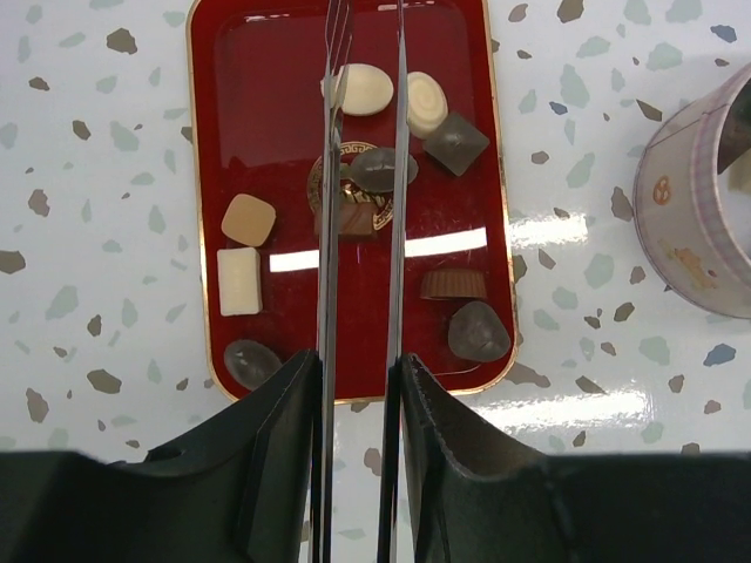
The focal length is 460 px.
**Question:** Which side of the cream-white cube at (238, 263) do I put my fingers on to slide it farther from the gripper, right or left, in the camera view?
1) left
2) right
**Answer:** 2) right

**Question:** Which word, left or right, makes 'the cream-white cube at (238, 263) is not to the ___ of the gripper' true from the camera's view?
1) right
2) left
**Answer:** 1) right

